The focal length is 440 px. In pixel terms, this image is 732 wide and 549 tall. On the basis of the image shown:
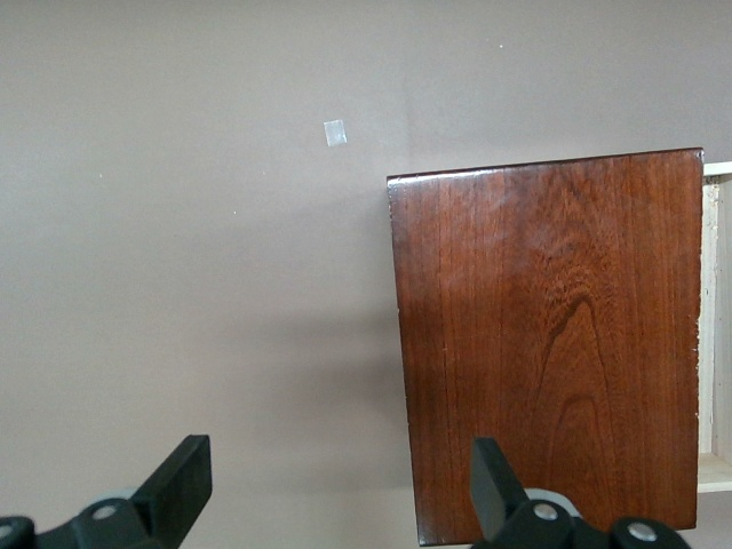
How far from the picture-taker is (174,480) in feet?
0.410

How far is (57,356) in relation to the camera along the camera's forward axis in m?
0.619

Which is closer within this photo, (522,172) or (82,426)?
(522,172)

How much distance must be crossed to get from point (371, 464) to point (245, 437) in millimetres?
183

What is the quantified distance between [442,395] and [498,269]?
0.394 ft

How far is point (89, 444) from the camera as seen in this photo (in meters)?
0.637

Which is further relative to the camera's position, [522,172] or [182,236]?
[182,236]

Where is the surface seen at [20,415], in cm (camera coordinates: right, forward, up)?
(-50.4, 63.4, -19.7)

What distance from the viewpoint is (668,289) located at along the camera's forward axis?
369 mm

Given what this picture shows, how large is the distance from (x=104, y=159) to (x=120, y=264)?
0.139 m

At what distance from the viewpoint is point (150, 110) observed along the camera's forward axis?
56.3 cm

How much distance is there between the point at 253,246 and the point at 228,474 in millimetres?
333

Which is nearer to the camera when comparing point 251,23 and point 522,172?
point 522,172

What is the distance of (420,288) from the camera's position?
37.6 centimetres

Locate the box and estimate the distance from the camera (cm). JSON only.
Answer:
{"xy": [549, 343], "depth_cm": 38.0}

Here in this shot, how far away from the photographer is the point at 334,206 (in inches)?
22.66

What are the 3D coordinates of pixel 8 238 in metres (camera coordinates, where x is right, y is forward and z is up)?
(-0.489, 0.595, 0.056)

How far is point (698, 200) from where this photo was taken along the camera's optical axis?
0.358 metres
